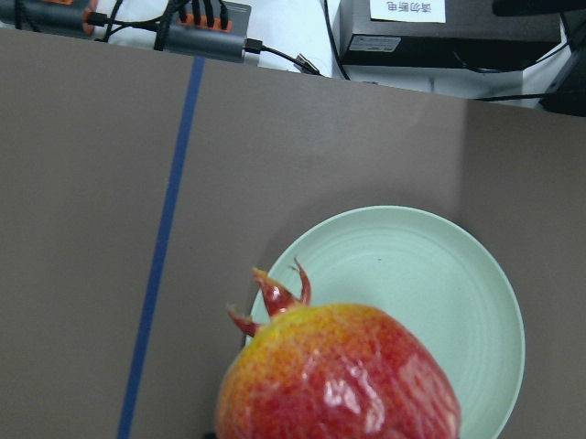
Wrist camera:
| depth to the spot at (374, 262) | 32.7cm |
| the spot at (192, 152) ↔ the spot at (5, 387) distance | 21.4cm |
| distance from the spot at (571, 312) to the spot at (104, 347) | 35.9cm |
| the spot at (192, 152) range from camera | 32.7cm |
